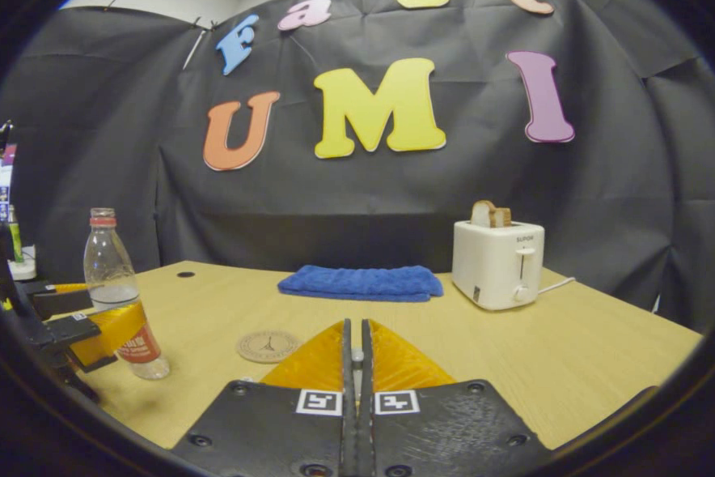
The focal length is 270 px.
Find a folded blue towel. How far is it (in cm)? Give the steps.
Position in the image: (361, 283)
Endpoints: (278, 284), (441, 284)
Apparent span = 441 - 278 = 163 px
Physical span ≈ 36.7 cm
Depth = focal length * physical span / apparent span = 270 * 36.7 / 163 = 60.8 cm
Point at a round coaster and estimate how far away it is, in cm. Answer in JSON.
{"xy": [268, 346], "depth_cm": 31.8}
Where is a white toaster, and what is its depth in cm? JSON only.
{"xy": [498, 265], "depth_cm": 39.9}
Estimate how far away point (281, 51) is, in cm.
75.1
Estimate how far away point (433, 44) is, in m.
0.602
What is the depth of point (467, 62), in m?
0.575
